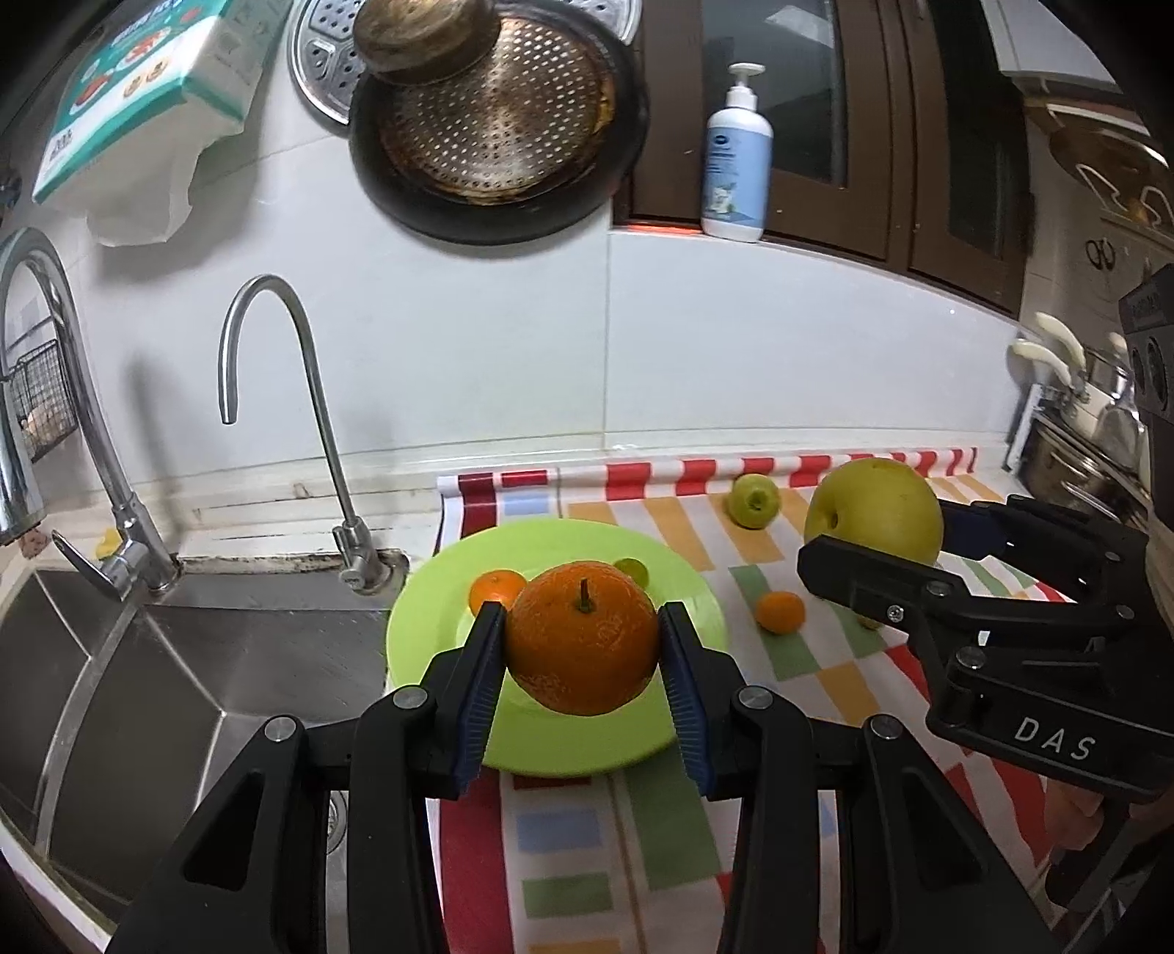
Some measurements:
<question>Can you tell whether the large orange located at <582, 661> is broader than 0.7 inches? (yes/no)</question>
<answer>Yes</answer>
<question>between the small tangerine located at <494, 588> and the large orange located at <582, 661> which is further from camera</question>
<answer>small tangerine</answer>
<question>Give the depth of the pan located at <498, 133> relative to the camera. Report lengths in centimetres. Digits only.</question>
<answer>22.7</answer>
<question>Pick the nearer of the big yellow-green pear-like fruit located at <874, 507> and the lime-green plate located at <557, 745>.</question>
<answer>big yellow-green pear-like fruit</answer>
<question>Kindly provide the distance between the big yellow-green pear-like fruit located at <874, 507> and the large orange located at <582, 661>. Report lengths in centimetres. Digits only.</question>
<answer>9.2</answer>
